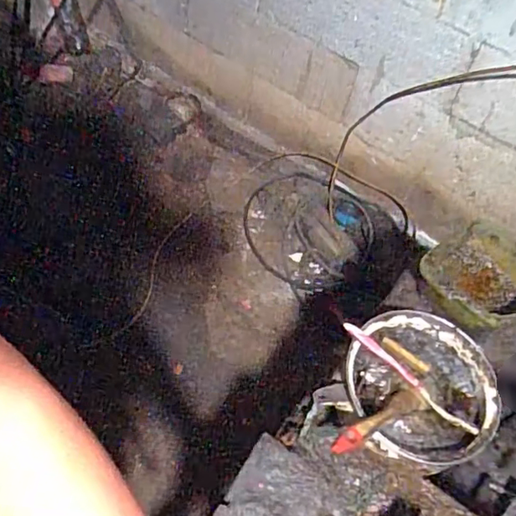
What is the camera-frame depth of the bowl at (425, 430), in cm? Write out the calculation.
Edge pixels: (426, 312), (426, 474)
True size parallel to the image plane: about 18.7 cm
Size in pixels = 474 - 312 = 162 px
Focal length: about 550 px
Depth = focal length * true size / size in pixels = 550 * 18.7 / 162 = 63.5 cm
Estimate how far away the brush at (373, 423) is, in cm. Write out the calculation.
Edge pixels: (330, 449), (416, 396)
True size parallel to the image plane: about 10.5 cm
Size in pixels = sqrt((416 - 330)^2 + (449 - 396)^2) = 101 px
Depth = focal length * true size / size in pixels = 550 * 10.5 / 101 = 57.2 cm
